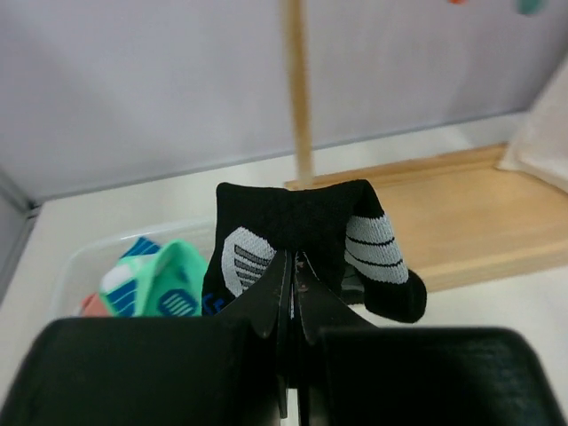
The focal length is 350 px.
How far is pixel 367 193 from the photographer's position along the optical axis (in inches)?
4.98

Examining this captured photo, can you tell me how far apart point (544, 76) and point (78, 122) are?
97.3 cm

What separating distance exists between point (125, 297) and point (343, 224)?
375 millimetres

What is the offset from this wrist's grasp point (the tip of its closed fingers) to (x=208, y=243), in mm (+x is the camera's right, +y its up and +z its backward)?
(-125, -27, -385)

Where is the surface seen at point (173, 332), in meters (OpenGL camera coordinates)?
(-0.011, -0.012, -0.034)

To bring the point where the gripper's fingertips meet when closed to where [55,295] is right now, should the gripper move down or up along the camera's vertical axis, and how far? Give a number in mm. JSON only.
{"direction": "down", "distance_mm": 90}

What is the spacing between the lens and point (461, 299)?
1.641ft

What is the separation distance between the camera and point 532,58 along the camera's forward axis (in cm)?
71.4

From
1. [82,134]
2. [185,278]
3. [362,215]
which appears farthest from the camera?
[82,134]

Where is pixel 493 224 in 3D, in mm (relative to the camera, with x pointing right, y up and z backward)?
(343, -18, -576)

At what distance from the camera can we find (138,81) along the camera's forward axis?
614 mm

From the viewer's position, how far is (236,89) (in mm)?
656

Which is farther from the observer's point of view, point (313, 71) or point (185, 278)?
point (313, 71)

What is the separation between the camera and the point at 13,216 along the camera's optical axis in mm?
730

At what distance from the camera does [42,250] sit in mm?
649

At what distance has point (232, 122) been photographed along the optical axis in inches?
27.82

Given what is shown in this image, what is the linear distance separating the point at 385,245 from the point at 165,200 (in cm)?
64.0

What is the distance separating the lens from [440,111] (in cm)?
77.3

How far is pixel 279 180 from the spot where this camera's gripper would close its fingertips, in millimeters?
565

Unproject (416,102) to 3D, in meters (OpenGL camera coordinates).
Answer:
(0.276, 0.240, -0.744)

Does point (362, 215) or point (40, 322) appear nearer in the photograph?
point (362, 215)

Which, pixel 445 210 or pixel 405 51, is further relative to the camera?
pixel 405 51

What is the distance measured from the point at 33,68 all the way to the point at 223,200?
631mm

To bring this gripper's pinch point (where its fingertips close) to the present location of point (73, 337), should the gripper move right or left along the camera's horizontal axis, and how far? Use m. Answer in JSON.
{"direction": "left", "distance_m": 0.022}

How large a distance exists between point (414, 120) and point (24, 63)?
75.2 cm

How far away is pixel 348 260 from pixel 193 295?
0.353m

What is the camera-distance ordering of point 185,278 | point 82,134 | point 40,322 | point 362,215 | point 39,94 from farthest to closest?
point 82,134
point 39,94
point 40,322
point 185,278
point 362,215
